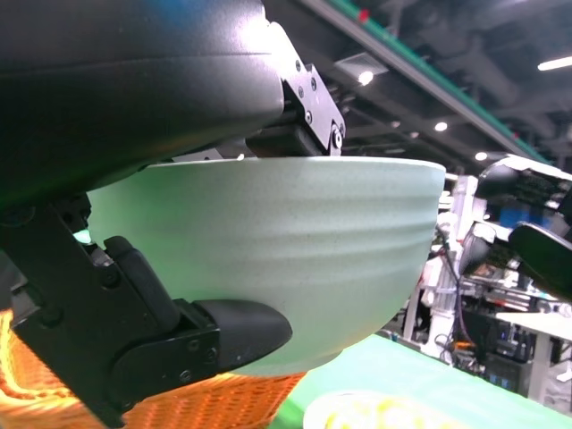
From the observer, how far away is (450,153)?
17.879ft

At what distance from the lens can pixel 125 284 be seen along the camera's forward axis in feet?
0.223

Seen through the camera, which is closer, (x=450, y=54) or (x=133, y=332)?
(x=133, y=332)

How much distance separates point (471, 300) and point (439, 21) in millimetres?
2702

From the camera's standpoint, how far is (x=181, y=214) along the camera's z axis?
0.093 meters

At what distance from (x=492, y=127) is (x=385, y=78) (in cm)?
180.7

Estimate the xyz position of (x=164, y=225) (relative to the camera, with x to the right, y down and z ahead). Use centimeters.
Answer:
(-3.4, 0.3, 9.5)

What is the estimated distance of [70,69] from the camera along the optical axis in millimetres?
46

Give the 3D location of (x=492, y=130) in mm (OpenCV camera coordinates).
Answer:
(2785, -1184, 4813)

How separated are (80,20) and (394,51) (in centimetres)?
434.2

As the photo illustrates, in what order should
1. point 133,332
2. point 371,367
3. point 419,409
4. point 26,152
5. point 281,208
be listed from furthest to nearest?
point 371,367
point 419,409
point 281,208
point 133,332
point 26,152

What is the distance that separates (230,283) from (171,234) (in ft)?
0.069

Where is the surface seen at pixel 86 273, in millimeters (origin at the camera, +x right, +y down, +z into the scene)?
(-37, 11, 63)

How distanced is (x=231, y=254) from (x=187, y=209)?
0.017 meters

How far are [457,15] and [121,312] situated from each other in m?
4.148

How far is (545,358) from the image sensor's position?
4.906ft

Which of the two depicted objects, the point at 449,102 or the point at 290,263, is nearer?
the point at 290,263

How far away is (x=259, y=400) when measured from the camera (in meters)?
0.336

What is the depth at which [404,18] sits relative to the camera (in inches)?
138.61

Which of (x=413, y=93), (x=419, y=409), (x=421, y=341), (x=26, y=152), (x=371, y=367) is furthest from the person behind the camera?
(x=413, y=93)

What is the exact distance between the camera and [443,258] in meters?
2.837

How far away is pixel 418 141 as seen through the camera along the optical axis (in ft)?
17.552

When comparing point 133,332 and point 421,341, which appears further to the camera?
point 421,341
